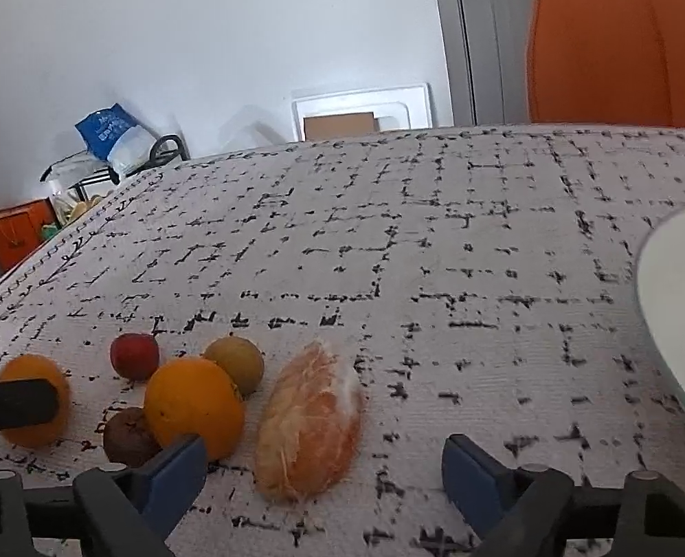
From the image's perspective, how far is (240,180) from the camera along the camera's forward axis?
1.441ft

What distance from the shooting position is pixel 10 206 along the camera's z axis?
2.194 meters

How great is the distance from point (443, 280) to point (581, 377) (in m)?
0.088

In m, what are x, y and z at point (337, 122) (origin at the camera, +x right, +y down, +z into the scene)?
(-0.016, -0.524, 1.674)

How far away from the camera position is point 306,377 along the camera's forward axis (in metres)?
0.183

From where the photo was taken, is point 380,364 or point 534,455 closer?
point 534,455

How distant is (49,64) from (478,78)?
1690 mm

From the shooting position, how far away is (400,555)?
0.441 ft

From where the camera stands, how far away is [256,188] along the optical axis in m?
0.412

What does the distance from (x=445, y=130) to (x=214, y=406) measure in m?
0.370

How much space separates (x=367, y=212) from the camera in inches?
12.73

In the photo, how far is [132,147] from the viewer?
173.4 cm

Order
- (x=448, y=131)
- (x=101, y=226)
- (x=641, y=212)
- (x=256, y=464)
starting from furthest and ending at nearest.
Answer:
(x=448, y=131) → (x=101, y=226) → (x=641, y=212) → (x=256, y=464)

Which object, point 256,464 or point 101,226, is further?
point 101,226

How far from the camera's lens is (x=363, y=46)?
5.088 feet

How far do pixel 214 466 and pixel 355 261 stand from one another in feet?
0.445

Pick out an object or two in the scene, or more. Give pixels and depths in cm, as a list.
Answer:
- orange chair (666, 52): 58.5 cm
- small red fruit (134, 356): 21.9 cm
- yellow-green fruit (235, 363): 19.7 cm
- dark brown fruit (130, 437): 17.1 cm

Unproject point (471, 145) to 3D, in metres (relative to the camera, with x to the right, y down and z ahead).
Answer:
(0.109, -0.113, 0.414)
